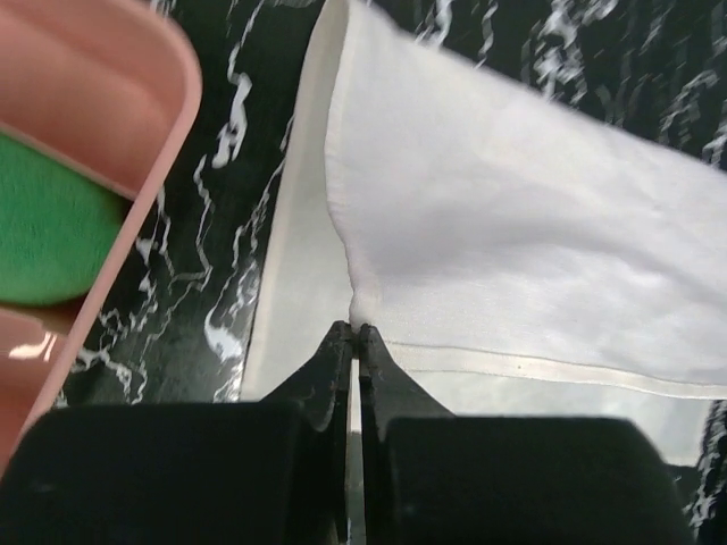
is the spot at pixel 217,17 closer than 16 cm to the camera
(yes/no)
no
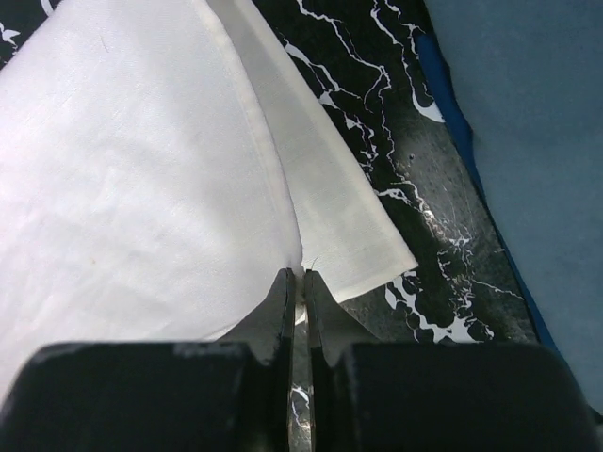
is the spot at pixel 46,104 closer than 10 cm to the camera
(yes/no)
no
